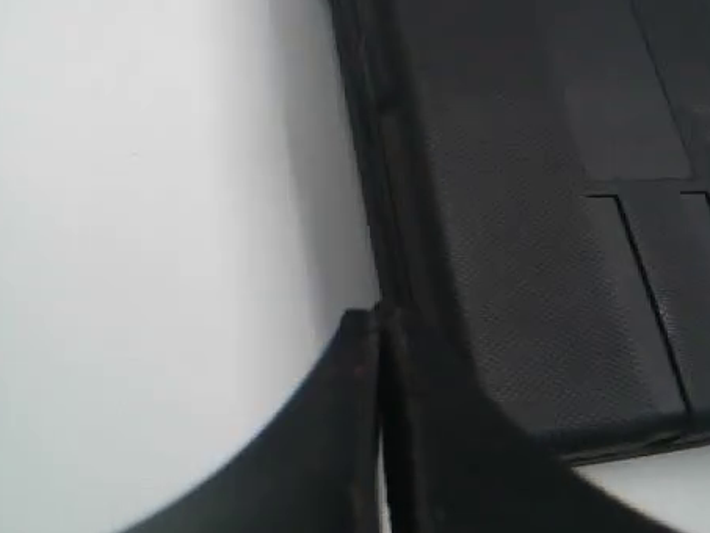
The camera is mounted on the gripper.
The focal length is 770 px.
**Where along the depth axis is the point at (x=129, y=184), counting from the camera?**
282 millimetres

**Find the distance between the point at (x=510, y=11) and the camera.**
288 millimetres

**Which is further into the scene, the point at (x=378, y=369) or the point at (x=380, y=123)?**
the point at (x=380, y=123)

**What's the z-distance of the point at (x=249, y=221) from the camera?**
289 millimetres

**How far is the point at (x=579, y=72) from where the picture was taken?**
285 millimetres

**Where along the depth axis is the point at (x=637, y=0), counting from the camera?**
306 millimetres

